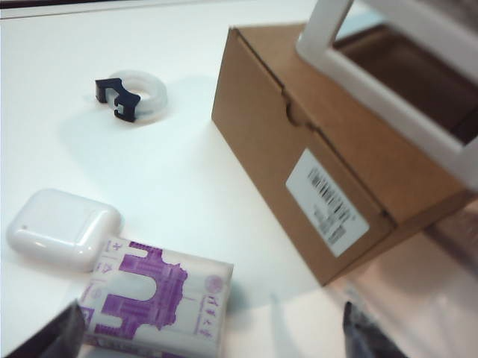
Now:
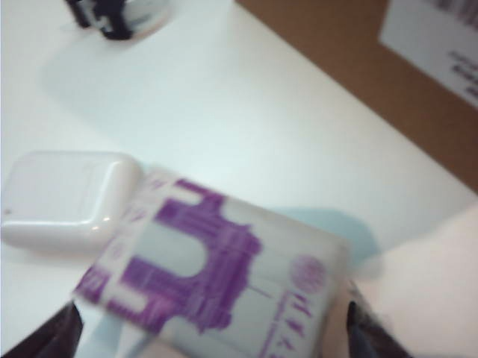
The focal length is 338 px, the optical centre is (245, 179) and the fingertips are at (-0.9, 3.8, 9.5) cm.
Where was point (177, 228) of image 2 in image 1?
[135, 272]
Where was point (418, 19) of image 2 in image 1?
[303, 184]
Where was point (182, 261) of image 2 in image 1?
[141, 291]
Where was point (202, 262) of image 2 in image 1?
[154, 289]
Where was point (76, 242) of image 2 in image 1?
[66, 259]
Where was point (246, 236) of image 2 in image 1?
[177, 270]
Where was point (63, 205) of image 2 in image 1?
[64, 231]
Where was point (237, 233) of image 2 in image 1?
[172, 269]
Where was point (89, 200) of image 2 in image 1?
[83, 232]
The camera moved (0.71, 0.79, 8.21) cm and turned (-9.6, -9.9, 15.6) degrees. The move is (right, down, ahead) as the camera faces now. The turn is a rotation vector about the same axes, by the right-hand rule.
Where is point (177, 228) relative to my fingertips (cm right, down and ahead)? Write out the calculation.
Match in image 1: (135, 272)
Lens distortion: small
Corrected for the turn = (135, 272) rotated by (9.6, 9.9, -15.6) degrees = (218, 228)
Parallax in x = 218 - 177 = 41 px
Pixels from centre = 218 - 245 = -27 px
Depth = (focal length * move right - pixels from centre * move ahead) / parallax = (338 * 0.71 - (-27) * 8.21) / 41 = (239.98 - (-221.67)) / 41 = 461.65 / 41 = 11.3 cm
Right of the camera = (x - centre x) * depth / focal length = (177 - 245) * 11.3 / 338 = -2.3 cm
Down from the camera = (y - centre y) * depth / focal length = (228 - 179) * 11.3 / 338 = 1.6 cm
Offset = (right, down, depth) - fingertips = (-2.3, 1.6, 11.3) - (-0.9, 3.8, 9.5) = (-1.4, -2.2, 1.8) cm
If I closed now, would that point be between the fingertips? no
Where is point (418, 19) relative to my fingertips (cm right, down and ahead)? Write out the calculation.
Match in image 1: (303, 184)
Lens distortion: small
Corrected for the turn = (303, 184) rotated by (9.6, 9.9, -15.6) degrees = (358, 101)
Parallax in y = 101 - 19 = 82 px
Pixels from centre = 101 - 179 = -78 px
Depth = (focal length * move down - pixels from centre * move ahead) / parallax = (338 * 0.79 - (-78) * 8.21) / 82 = (267.02 - (-640.38)) / 82 = 907.4 / 82 = 11.1 cm
Right of the camera = (x - centre x) * depth / focal length = (418 - 245) * 11.1 / 338 = 5.7 cm
Down from the camera = (y - centre y) * depth / focal length = (19 - 179) * 11.1 / 338 = -5.3 cm
Offset = (right, down, depth) - fingertips = (5.7, -5.3, 11.1) - (-0.9, 3.8, 9.5) = (6.6, -9.1, 1.6) cm
If I closed now, would that point be between the fingertips? no
